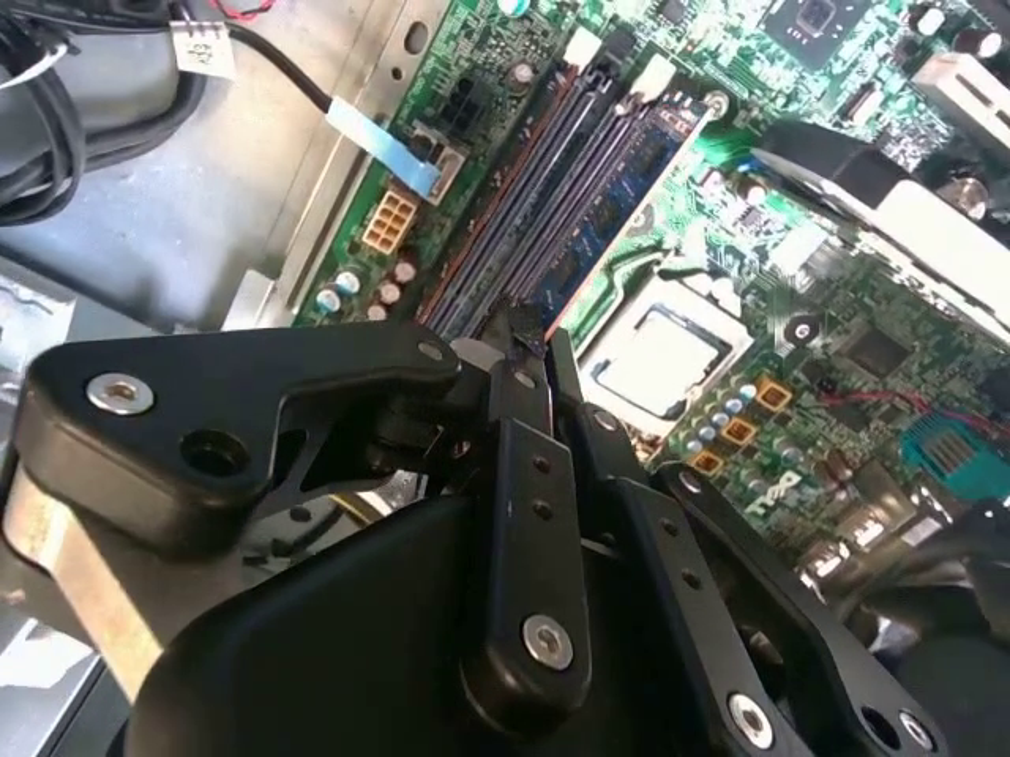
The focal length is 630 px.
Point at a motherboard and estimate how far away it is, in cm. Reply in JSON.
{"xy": [748, 196], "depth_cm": 19.1}
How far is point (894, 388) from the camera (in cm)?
23.3
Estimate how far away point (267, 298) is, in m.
0.222
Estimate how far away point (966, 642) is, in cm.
18.1
